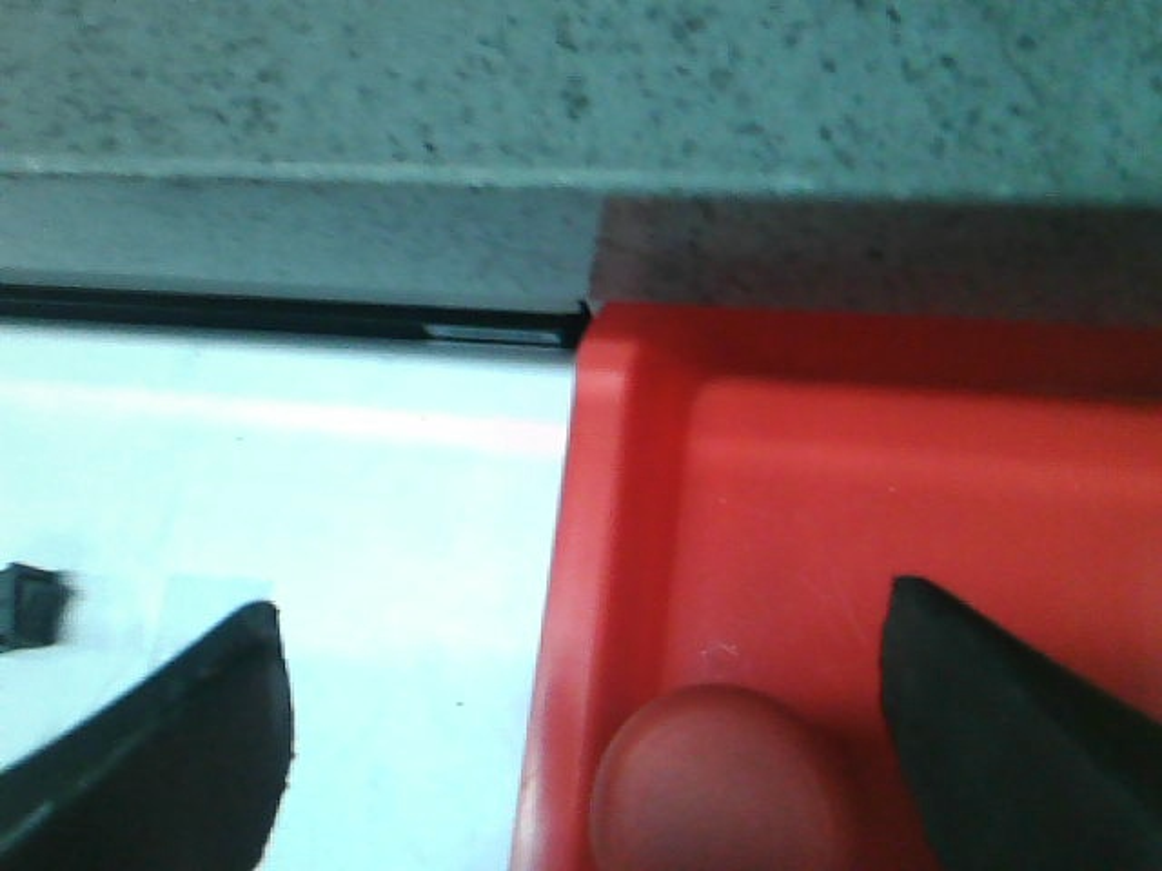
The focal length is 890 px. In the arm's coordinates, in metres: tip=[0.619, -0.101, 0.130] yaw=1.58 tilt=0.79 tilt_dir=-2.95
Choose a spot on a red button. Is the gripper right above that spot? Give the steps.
Red button: pixel (727, 784)
Going straight down, the gripper lands at: (627, 685)
Error right in the picture ≈ 0.014 m
Error up in the picture ≈ -0.014 m
Picture right, in the arm's axes = (cos(yaw), sin(yaw)) = (cos(1.58), sin(1.58)) = (-0.009, 1.000)
Picture up, in the arm's axes = (-sin(yaw), cos(yaw)) = (-1.000, -0.009)
Move = error right × picture right + error up × picture up = 0.014 × (-0.009, 1.000) + (-0.014) × (-1.000, -0.009) = (0.014, 0.014) m
Goal = tip + move = (0.619, -0.101) + (0.014, 0.014) = (0.633, -0.087) m
Length of the move = √(0.014² + 0.014²) = 0.01980 m
Lined up (within 0.02 m)? 0.01980 < 0.02, so yes
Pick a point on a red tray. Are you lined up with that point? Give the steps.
Red tray: pixel (854, 454)
Going straight down, the gripper lands at: (627, 685)
Error right in the picture ≈ 0.048 m
Error up in the picture ≈ 0.062 m
Picture right, in the arm's axes = (cos(yaw), sin(yaw)) = (cos(1.58), sin(1.58)) = (-0.009, 1.000)
Picture up, in the arm's axes = (-sin(yaw), cos(yaw)) = (-1.000, -0.009)
Move = error right × picture right + error up × picture up = 0.048 × (-0.009, 1.000) + 0.062 × (-1.000, -0.009) = (-0.062, 0.047) m
Goal = tip + move = (0.619, -0.101) + (-0.062, 0.047) = (0.557, -0.054) m
Length of the move = √((-0.062)² + 0.047²) = 0.078 m
Lined up (within 0.02 m)? 0.078 ≥ 0.02, so no
